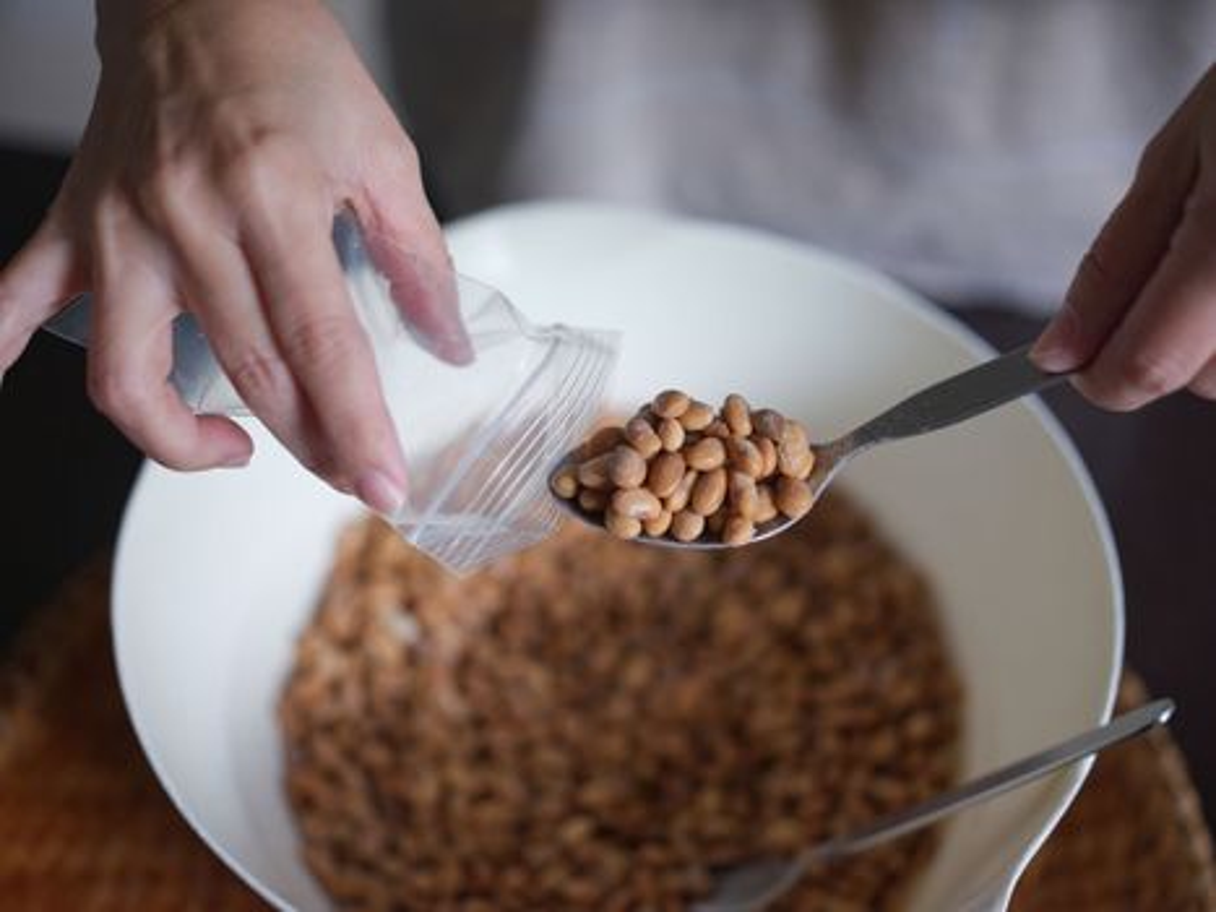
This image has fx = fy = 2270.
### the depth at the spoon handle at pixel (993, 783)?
I'd estimate 60.5 cm.

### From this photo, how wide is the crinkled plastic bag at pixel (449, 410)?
About 6.8 cm across.

